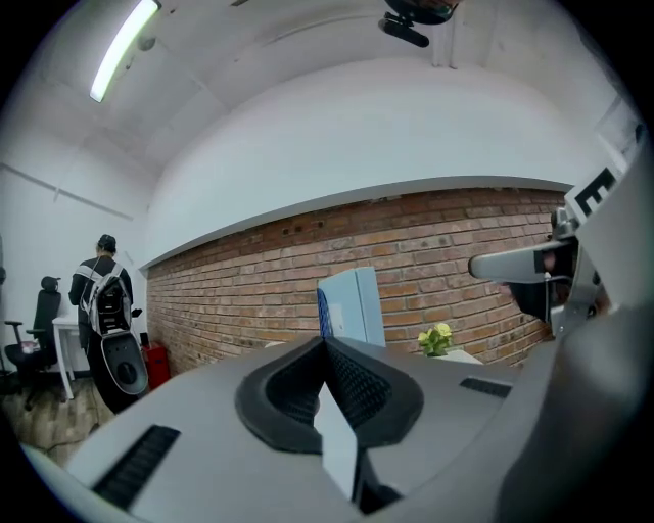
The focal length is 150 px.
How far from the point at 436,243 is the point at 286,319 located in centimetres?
75.6

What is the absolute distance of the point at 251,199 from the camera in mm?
717

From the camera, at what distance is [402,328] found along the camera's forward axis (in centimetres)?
55.7

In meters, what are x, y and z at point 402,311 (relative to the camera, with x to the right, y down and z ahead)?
(0.304, 0.199, 0.569)

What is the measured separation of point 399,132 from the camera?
0.55 metres

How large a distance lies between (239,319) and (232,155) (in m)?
1.11

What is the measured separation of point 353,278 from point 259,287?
26.15 inches

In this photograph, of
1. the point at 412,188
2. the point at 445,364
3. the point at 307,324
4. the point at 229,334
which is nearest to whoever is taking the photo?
the point at 445,364

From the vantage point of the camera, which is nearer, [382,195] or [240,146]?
[382,195]

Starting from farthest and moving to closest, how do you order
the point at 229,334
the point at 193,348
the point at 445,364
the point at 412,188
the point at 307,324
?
the point at 193,348
the point at 229,334
the point at 307,324
the point at 412,188
the point at 445,364

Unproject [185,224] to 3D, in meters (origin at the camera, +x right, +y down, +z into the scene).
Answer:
(-1.068, -0.285, 0.912)

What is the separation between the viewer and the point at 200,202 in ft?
2.90

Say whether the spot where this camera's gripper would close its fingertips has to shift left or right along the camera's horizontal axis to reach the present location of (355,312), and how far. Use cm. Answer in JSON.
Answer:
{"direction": "right", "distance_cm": 4.2}

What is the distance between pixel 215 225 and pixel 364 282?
92.2 centimetres

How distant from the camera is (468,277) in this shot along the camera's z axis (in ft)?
1.66

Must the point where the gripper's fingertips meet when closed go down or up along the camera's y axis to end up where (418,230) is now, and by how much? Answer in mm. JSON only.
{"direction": "up", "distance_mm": 189}

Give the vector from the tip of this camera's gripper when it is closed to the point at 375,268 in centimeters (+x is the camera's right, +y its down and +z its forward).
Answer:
(19.8, -2.6, 51.9)

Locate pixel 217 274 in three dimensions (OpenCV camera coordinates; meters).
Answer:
(-0.721, 0.083, 0.894)

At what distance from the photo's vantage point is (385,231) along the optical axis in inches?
25.23

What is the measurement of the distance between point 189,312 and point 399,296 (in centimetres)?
143.7

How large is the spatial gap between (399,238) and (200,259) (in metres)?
1.31

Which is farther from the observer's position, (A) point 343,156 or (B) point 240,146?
(B) point 240,146

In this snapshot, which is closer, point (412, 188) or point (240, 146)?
point (412, 188)

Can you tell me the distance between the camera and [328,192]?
1.953ft

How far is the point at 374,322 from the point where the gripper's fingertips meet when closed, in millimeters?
158

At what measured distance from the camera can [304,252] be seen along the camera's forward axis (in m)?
0.73

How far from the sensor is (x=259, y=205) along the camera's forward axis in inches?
27.29
